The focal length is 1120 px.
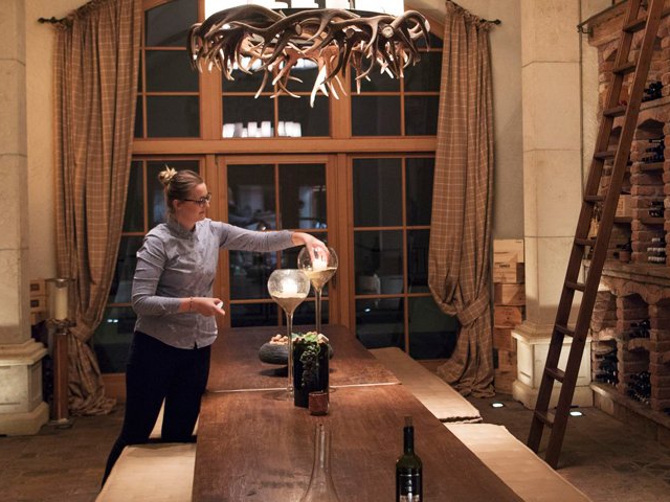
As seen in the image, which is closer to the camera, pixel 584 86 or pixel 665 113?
pixel 665 113

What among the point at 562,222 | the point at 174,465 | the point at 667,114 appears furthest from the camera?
the point at 562,222

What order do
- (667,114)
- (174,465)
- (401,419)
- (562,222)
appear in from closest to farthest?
(401,419) → (174,465) → (667,114) → (562,222)

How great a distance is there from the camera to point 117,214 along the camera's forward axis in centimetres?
816

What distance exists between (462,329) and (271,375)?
4.22m

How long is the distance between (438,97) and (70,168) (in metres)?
2.74

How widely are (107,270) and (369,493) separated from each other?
19.3 ft

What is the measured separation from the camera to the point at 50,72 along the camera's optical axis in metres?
8.17

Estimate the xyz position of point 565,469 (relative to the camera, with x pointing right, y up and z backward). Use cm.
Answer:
(127, -121, -607)

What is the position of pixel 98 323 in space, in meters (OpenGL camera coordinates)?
(-1.69, -0.52, -8.28)

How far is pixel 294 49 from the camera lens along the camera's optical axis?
4.63 meters

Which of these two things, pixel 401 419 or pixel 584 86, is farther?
pixel 584 86

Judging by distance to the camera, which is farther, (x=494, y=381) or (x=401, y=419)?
(x=494, y=381)

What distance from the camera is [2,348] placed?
7.54 m

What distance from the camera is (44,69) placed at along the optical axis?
8152mm

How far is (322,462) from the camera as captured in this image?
2382mm

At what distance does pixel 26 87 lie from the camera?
809cm

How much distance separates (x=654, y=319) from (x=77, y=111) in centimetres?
425

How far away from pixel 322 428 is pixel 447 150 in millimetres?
6015

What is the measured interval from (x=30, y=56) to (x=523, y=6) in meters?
3.48

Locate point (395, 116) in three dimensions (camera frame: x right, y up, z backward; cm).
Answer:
(46, 103, -853)

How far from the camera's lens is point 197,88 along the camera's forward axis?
27.4ft

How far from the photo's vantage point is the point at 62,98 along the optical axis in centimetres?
811
